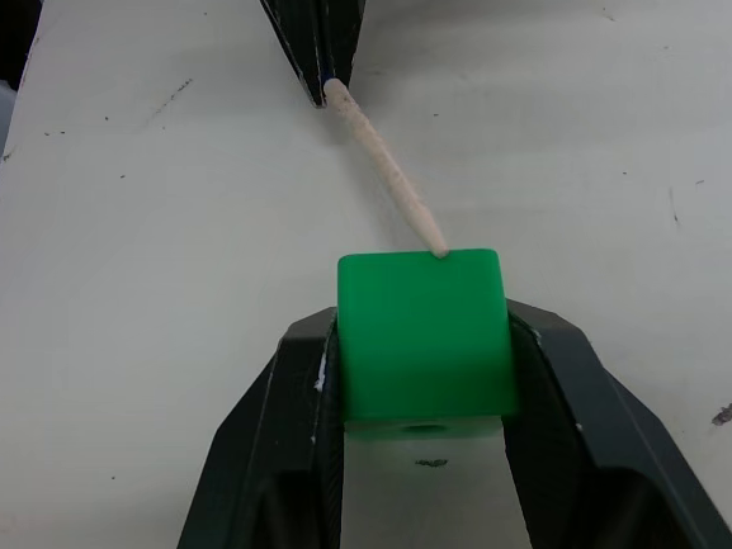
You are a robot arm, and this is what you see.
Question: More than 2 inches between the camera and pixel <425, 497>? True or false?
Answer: true

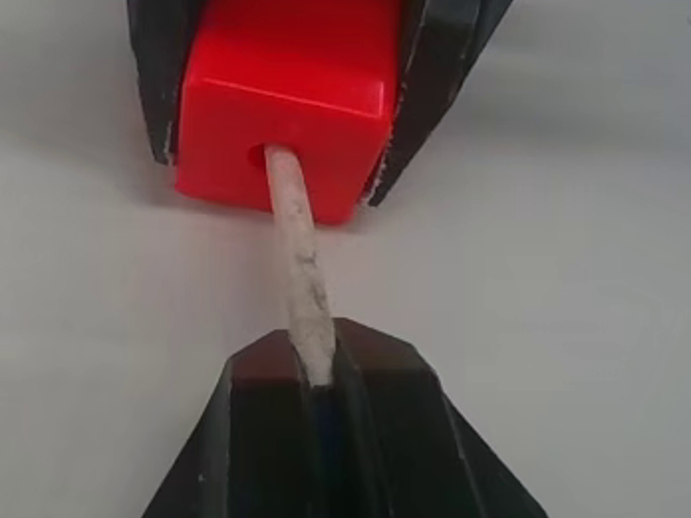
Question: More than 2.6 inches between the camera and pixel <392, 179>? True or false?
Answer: true

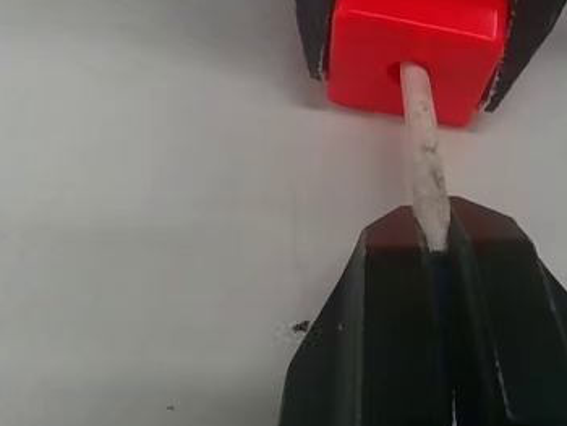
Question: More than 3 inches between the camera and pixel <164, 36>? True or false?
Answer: true

